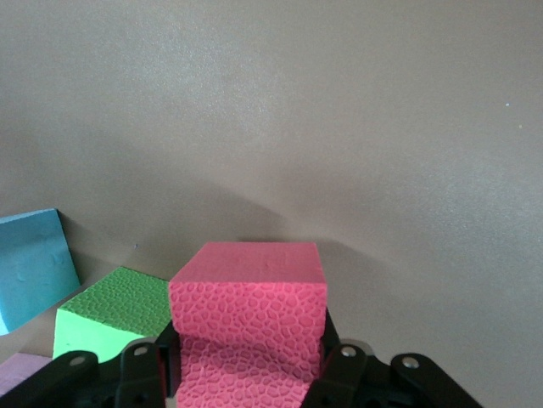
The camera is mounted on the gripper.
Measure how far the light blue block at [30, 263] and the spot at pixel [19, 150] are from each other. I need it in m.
About 0.077 meters, straight-line.
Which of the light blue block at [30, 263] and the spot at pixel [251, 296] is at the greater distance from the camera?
The light blue block at [30, 263] is further away.
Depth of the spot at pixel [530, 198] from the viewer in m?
Estimated at 0.191 meters.
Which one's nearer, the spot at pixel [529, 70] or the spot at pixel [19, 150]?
The spot at pixel [529, 70], I think.
